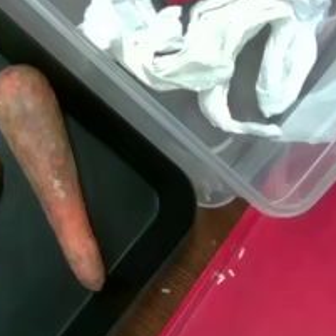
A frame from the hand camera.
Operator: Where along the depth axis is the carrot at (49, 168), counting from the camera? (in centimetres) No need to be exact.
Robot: 28 centimetres
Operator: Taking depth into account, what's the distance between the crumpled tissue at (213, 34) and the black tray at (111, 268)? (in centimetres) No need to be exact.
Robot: 15 centimetres
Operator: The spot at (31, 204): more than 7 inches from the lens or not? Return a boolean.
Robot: True
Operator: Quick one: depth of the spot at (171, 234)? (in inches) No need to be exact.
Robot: 12 inches
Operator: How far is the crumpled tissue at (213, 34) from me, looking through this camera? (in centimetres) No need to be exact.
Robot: 31 centimetres
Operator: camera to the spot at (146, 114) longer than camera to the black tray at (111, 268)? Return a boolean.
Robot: False
